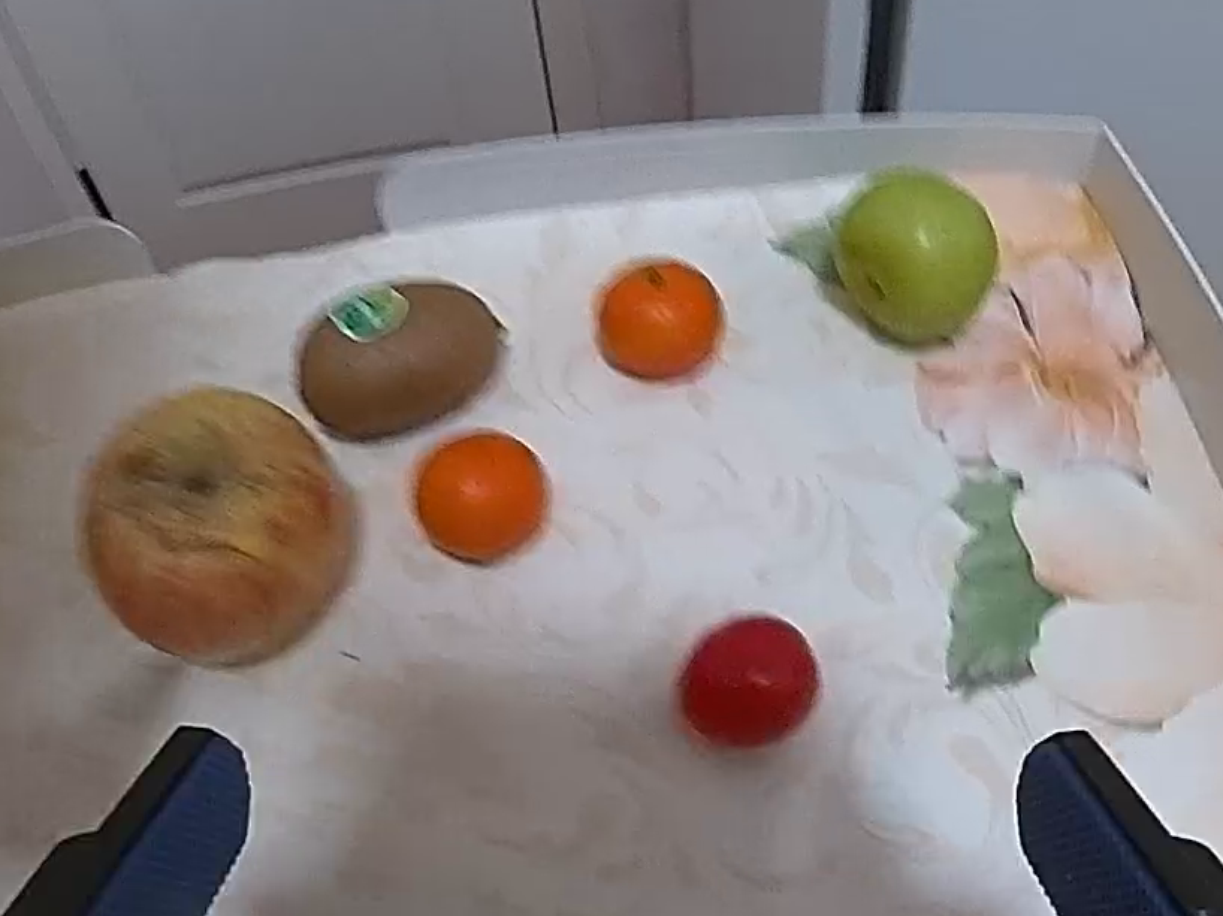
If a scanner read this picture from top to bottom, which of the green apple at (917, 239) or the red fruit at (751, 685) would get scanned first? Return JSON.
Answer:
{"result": "the green apple"}
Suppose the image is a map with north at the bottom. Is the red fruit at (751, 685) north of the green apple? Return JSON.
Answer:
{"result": "yes"}
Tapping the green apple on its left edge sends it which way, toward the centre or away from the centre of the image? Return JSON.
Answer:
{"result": "away from the centre"}
